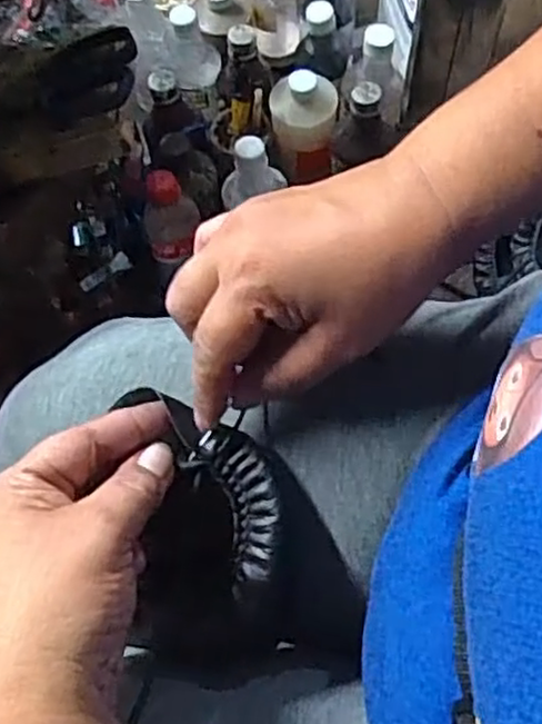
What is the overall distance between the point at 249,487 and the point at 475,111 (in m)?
0.179

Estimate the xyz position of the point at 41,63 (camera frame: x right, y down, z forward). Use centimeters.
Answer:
(-17.5, -23.1, 56.9)

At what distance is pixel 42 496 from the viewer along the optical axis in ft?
0.930

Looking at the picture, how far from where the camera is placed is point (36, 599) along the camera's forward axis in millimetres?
248

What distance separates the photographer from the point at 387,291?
287 millimetres

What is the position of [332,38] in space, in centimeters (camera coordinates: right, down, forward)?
(7.0, -36.2, 81.3)

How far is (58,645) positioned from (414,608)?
0.125 metres

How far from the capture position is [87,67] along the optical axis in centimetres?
55.4

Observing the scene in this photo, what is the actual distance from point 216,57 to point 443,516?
71.1cm

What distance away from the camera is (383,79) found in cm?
82.1

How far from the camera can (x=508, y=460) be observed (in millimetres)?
224

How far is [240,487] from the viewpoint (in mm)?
332

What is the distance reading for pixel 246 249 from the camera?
0.928ft

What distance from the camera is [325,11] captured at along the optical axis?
2.521ft

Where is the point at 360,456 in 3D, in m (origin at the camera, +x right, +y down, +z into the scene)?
(0.040, 0.039, 0.339)
